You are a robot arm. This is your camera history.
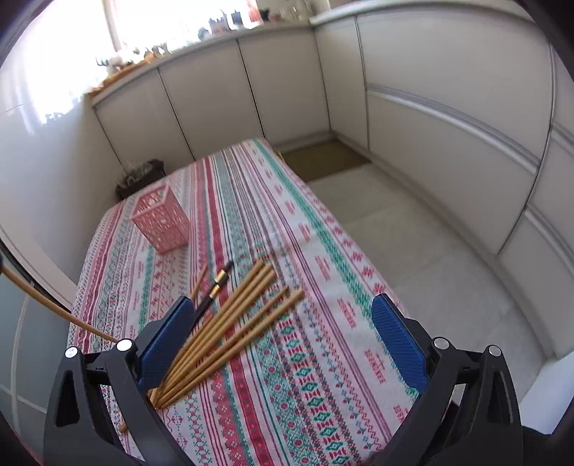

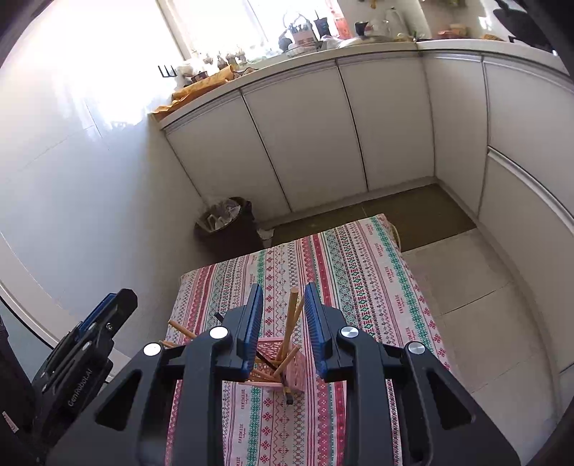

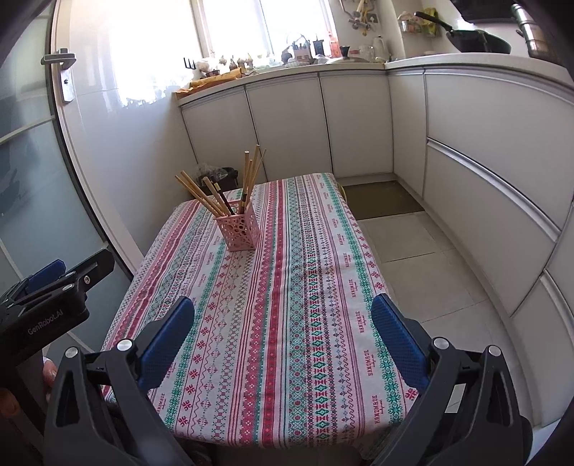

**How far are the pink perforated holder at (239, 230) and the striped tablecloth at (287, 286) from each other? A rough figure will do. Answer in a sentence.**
The segment joining the pink perforated holder at (239, 230) and the striped tablecloth at (287, 286) has a length of 17cm.

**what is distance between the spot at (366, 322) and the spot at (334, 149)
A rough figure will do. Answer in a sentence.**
A straight line from the spot at (366, 322) to the spot at (334, 149) would be 110cm long.

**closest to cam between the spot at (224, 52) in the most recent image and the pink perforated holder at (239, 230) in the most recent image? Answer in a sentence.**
Between the spot at (224, 52) in the most recent image and the pink perforated holder at (239, 230) in the most recent image, the lens is nearest to the pink perforated holder at (239, 230) in the most recent image.

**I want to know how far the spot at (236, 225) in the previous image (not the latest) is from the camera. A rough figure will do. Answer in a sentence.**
The depth at the spot at (236, 225) in the previous image (not the latest) is 86cm.

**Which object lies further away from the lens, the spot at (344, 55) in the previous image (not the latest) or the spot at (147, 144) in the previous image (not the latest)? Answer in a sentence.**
Of the spot at (344, 55) in the previous image (not the latest) and the spot at (147, 144) in the previous image (not the latest), the one farther from the camera is the spot at (147, 144) in the previous image (not the latest).

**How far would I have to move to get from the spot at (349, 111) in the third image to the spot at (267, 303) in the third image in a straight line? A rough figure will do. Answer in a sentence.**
Going straight from the spot at (349, 111) in the third image to the spot at (267, 303) in the third image covers 112cm.

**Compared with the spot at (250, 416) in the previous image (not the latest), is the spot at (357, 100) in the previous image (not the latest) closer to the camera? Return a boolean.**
False

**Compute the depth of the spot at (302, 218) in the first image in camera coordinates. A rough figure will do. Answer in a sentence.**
The depth at the spot at (302, 218) in the first image is 35cm.

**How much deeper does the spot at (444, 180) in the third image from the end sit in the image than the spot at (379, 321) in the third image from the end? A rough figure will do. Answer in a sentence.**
Seen from the camera, the spot at (444, 180) in the third image from the end lies further off than the spot at (379, 321) in the third image from the end by about 47cm.

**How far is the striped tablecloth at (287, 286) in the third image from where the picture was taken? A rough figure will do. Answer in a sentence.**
Seen from the camera, the striped tablecloth at (287, 286) in the third image lies at a depth of 40cm.

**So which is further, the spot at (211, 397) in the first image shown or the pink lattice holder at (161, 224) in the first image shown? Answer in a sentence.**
Checking the spot at (211, 397) in the first image shown against the pink lattice holder at (161, 224) in the first image shown, the farther from the camera turns out to be the pink lattice holder at (161, 224) in the first image shown.

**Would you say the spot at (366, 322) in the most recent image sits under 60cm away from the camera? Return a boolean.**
True

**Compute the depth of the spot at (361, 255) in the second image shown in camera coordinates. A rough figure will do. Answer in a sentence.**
Looking through the camera, the spot at (361, 255) in the second image shown is about 47cm away.

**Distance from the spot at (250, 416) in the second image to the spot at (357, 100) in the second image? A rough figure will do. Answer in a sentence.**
A straight line from the spot at (357, 100) in the second image to the spot at (250, 416) in the second image would be 105cm long.

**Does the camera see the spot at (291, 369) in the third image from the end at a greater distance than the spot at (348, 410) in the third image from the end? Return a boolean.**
True

